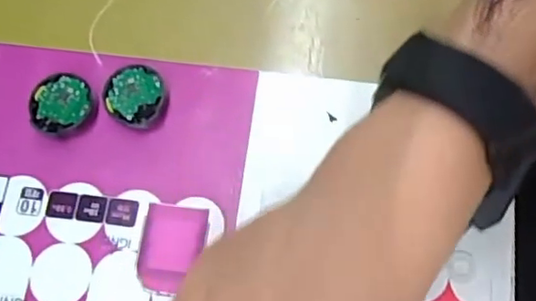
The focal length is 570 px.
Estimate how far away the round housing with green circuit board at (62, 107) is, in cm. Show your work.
Edge pixels: (28, 105), (95, 105)
Actual size ≈ 3.3 cm
Size in pixels = 95 − 28 = 67 px
Depth = focal length × actual size / size in pixels = 570 × 3.3 / 67 = 28.1 cm
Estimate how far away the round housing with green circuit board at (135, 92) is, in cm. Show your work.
Edge pixels: (103, 96), (168, 96)
Actual size ≈ 3.2 cm
Size in pixels = 168 − 103 = 65 px
Depth = focal length × actual size / size in pixels = 570 × 3.2 / 65 = 28.1 cm
